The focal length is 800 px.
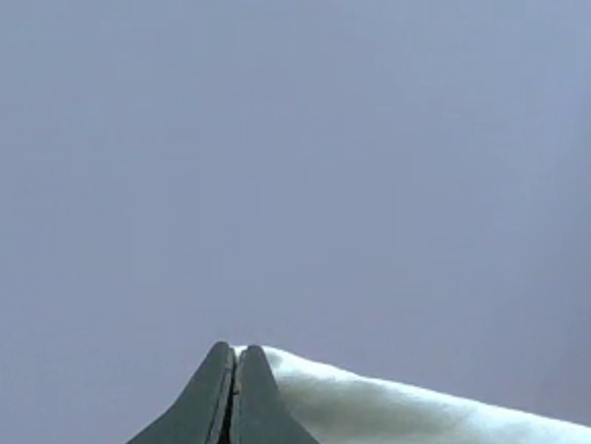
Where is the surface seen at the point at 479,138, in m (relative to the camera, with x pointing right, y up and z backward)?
(0.223, 0.101, -0.985)

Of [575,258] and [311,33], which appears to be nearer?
[311,33]

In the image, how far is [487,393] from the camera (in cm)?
98.3

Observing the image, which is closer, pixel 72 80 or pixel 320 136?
pixel 72 80

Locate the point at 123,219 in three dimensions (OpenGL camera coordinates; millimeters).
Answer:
(-177, 2, -819)

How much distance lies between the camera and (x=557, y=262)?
1.03 m

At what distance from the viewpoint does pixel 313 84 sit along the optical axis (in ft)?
2.96

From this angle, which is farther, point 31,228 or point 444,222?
point 444,222

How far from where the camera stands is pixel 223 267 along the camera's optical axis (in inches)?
33.82

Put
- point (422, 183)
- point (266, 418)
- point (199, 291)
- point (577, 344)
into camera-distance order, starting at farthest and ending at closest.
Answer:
point (577, 344) > point (422, 183) > point (199, 291) > point (266, 418)

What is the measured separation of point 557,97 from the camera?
1030mm

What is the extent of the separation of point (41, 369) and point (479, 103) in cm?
59.2

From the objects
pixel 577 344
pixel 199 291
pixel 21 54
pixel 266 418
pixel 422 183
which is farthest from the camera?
pixel 577 344

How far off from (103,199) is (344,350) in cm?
31.9

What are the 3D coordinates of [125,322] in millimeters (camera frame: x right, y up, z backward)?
(-175, -103, -817)

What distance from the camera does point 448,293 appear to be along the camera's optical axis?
0.96m

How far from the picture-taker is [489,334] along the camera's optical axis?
3.235ft

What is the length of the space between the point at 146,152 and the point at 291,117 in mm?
168

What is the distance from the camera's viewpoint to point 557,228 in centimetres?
102.7

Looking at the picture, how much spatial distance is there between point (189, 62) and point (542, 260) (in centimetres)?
50.6

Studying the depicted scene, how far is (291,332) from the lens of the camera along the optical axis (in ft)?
2.91

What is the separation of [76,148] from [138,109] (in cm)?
7.5

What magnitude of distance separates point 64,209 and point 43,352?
5.68 inches
